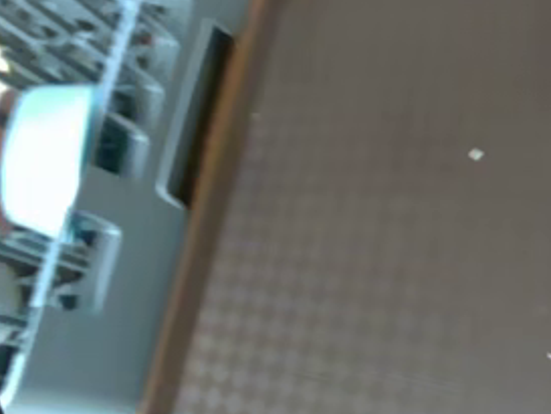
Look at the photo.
Q: how far away is the spot at pixel [243, 31] from the camera in this shot
(A) 1.044 meters
(B) 0.541 meters
A: (B)
Q: Depth comparison between the spot at pixel [426, 271] and the spot at pixel [186, 140]: which is farther?
(A) the spot at pixel [186, 140]
(B) the spot at pixel [426, 271]
A: (A)
Q: How far is the spot at pixel [317, 241] from the spot at pixel [214, 184]?
(A) 0.194 meters
(B) 0.105 meters
A: (B)
Q: Of the spot at pixel [426, 178] and the spot at pixel [214, 184], which is a longer way from the camera?
(A) the spot at pixel [214, 184]
(B) the spot at pixel [426, 178]
A: (A)
Q: depth of the spot at pixel [317, 241]
(A) 0.262 meters
(B) 0.431 meters
A: (B)
Q: How far into the scene is the spot at pixel [513, 120], counting from the camera?
(A) 0.177 meters
(B) 0.385 meters
(C) 1.823 meters
(D) 0.837 meters
A: (B)
Q: Find the real distance, not the image one, between the spot at pixel [426, 178] and the spot at pixel [513, 120].
(A) 0.062 meters
(B) 0.029 meters
A: (A)
Q: Not the pixel distance, the real one: how far is the spot at pixel [426, 271] from the spot at pixel [186, 140]?
(A) 0.149 meters
(B) 0.215 meters
A: (B)
